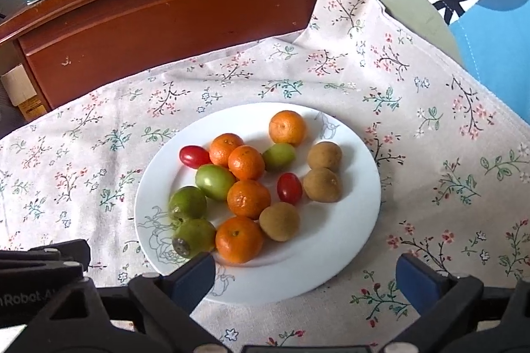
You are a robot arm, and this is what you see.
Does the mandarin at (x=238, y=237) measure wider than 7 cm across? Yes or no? No.
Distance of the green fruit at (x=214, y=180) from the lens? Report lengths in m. 0.248 m.
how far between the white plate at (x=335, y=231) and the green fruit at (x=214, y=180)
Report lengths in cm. 10.1 cm.
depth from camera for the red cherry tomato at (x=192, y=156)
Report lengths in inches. 10.8 in.
